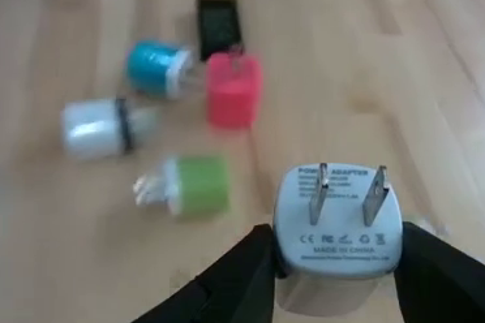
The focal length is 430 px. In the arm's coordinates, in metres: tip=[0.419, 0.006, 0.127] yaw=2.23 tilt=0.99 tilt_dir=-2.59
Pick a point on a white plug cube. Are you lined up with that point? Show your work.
White plug cube: at (335, 233)
Spot straight below the gripper: (345, 247)
Offset right in the picture ≈ -0.004 m
Offset up in the picture ≈ -0.002 m
Picture right, in the arm's axes = (cos(yaw), sin(yaw)) = (cos(2.23), sin(2.23)) = (-0.612, 0.790)
Picture up, in the arm's axes = (-sin(yaw), cos(yaw)) = (-0.790, -0.612)
Move = offset right * picture right + offset up * picture up = -0.004 * (-0.612, 0.790) + (-0.002) * (-0.790, -0.612) = (0.004, -0.002) m
New position = tip + move = (0.419, 0.006) + (0.004, -0.002) = (0.423, 0.004) m
Distance to move = sqrt(0.004^2 + (-0.002)^2) = 0.004 m
Lined up (within 0.02 m)? 0.004 < 0.02, so yes
